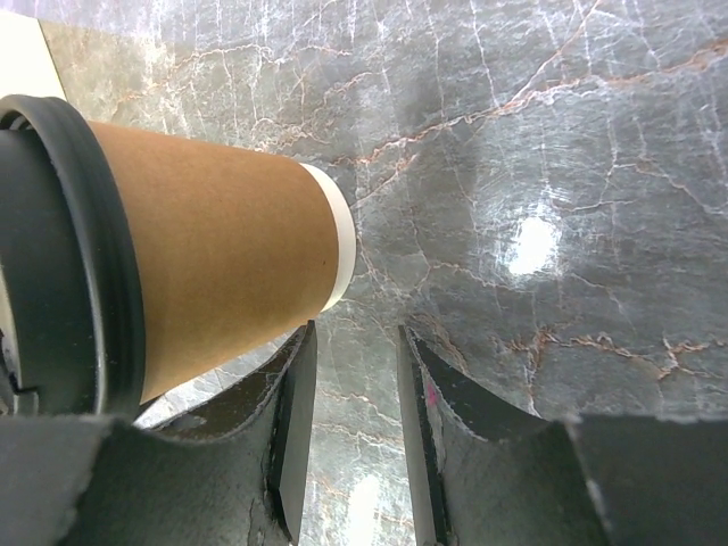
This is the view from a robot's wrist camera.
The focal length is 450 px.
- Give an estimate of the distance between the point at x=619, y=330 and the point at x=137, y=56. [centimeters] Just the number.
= 27.5
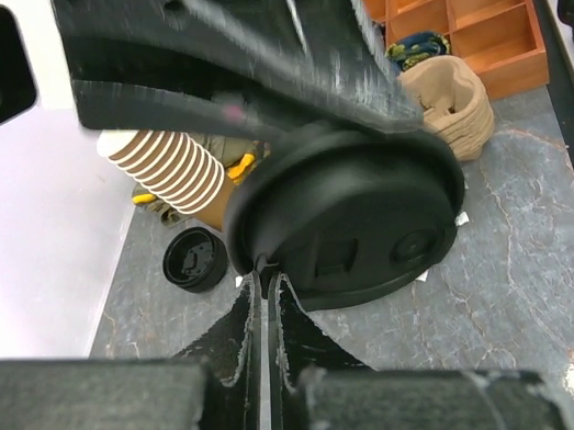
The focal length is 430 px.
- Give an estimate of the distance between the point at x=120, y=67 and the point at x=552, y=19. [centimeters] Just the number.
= 57.9
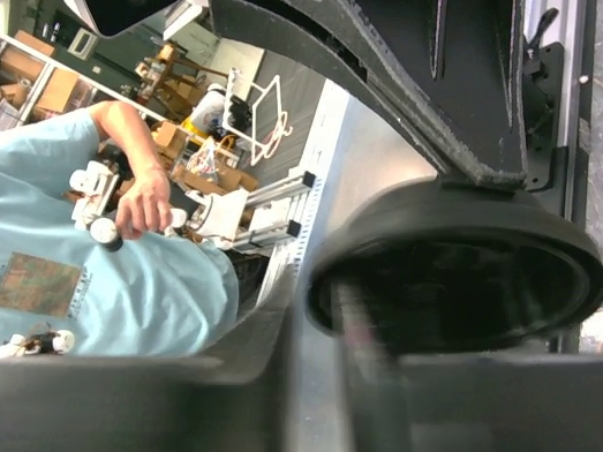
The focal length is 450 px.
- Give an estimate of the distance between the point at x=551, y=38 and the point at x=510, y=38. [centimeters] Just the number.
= 51.6
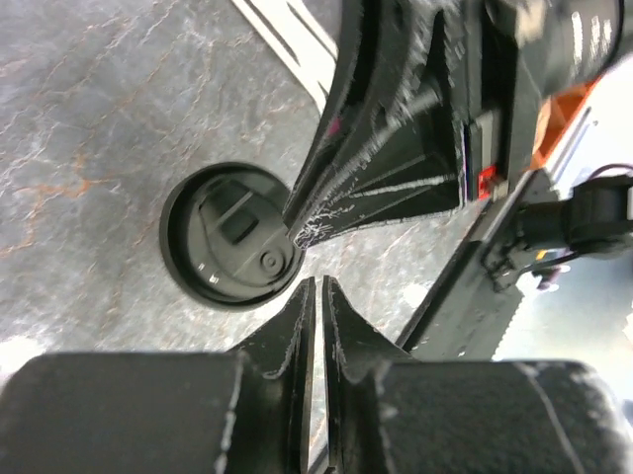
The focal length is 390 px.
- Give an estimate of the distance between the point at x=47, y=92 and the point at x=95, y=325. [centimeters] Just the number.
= 16.2
